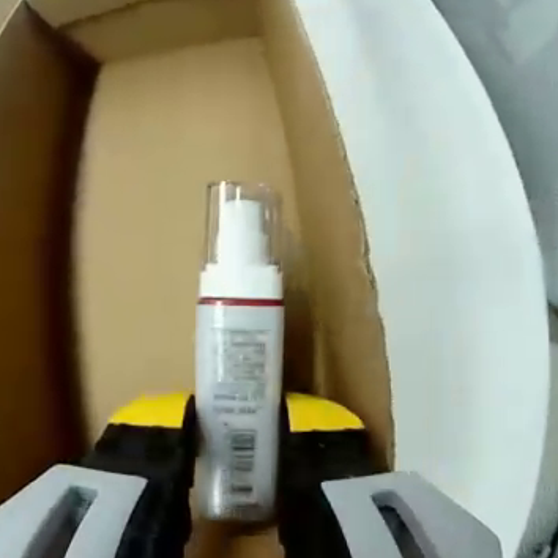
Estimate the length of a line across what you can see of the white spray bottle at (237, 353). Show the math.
Actual span ≈ 2.6 cm
Edge pixels: (196, 353), (283, 354)
Span in the image = √((283 - 196)² + (354 - 353)²) = 87 px
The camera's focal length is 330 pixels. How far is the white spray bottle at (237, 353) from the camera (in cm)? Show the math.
Depth = focal length × actual span / span in the image = 330 × 2.6 / 87 = 9.9 cm
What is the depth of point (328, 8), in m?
0.229
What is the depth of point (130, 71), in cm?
21.4
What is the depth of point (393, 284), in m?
0.167
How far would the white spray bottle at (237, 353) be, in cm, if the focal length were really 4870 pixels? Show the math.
Depth = focal length × actual span / span in the image = 4870 × 2.6 / 87 = 145.5 cm
